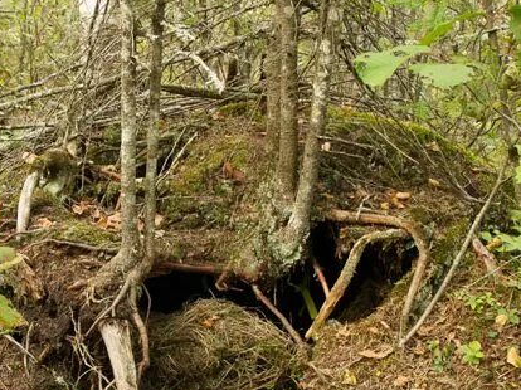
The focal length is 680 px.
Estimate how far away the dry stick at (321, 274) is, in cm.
439.1
